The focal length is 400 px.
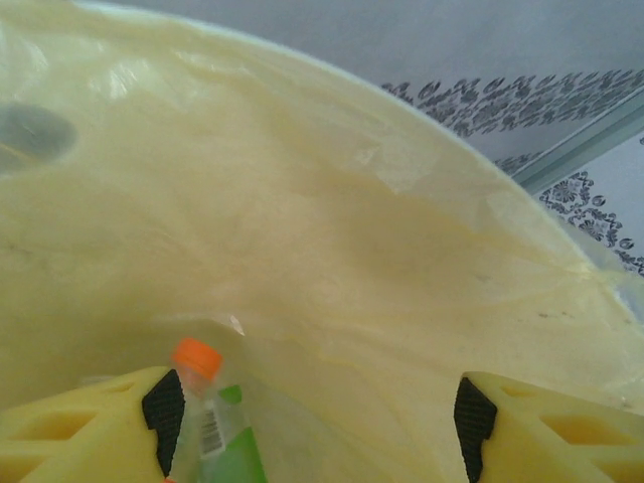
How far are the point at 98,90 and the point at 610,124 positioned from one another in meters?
0.513

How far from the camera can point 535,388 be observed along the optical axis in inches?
3.16

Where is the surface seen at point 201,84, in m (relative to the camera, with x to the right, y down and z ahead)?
(-0.030, -0.042, 0.102)

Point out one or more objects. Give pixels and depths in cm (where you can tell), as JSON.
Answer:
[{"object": "orange-capped bottle", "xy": [211, 413]}, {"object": "bin", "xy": [403, 251], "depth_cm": 15.2}]

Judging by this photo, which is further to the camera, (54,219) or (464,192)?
(54,219)

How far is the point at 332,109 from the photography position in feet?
0.353

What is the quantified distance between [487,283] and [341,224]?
0.057m

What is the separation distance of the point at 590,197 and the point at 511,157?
0.135m

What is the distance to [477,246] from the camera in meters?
0.129

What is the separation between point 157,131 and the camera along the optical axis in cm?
11.6

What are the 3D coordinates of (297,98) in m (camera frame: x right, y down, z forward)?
(-0.005, -0.039, 0.106)

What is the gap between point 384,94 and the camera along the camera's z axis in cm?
10.5

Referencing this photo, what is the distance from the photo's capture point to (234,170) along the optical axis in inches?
5.36

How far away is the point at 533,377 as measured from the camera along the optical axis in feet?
0.446

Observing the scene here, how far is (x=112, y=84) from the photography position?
0.319ft

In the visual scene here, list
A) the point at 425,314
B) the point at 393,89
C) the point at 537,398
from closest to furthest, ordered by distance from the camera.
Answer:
the point at 537,398 < the point at 425,314 < the point at 393,89

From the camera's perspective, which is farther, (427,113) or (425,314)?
(427,113)

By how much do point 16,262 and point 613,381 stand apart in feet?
0.671
